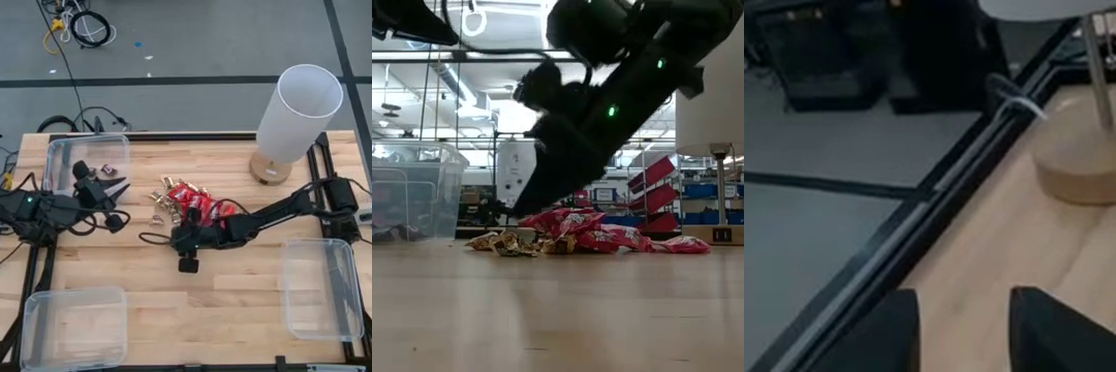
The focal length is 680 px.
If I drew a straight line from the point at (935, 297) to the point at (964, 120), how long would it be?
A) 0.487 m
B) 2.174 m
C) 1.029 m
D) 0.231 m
B
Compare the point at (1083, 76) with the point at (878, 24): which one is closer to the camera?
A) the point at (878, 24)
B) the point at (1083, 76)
B
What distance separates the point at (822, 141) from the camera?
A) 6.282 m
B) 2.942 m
B
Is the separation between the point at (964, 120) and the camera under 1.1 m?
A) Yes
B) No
B
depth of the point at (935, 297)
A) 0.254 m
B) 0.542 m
B
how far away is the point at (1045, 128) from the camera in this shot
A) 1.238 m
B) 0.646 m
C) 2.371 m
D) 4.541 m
B
